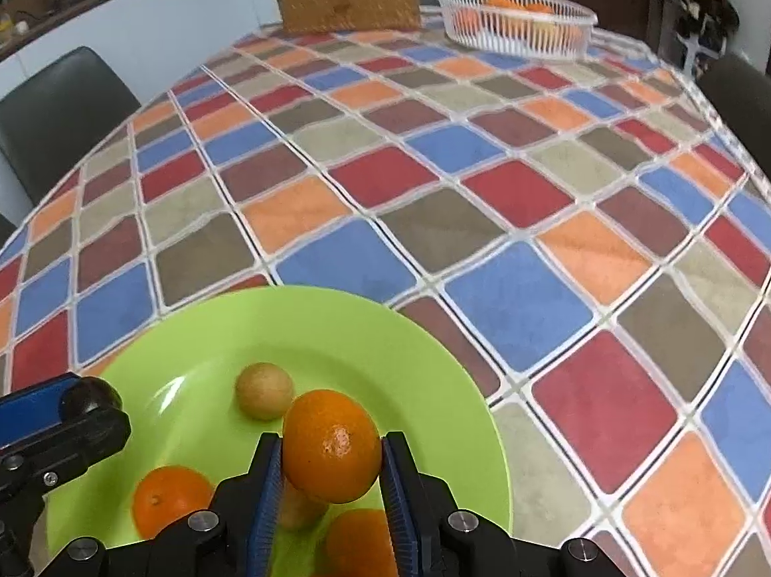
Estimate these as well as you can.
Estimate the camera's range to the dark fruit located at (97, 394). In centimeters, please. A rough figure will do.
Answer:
14 centimeters.
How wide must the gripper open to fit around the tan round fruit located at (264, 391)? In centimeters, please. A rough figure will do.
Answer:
3 centimeters.
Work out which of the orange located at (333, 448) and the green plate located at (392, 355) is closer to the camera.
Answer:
The orange.
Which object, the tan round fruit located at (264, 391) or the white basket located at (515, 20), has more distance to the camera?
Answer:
The white basket.
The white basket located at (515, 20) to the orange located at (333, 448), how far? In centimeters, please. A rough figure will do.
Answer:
62 centimeters.
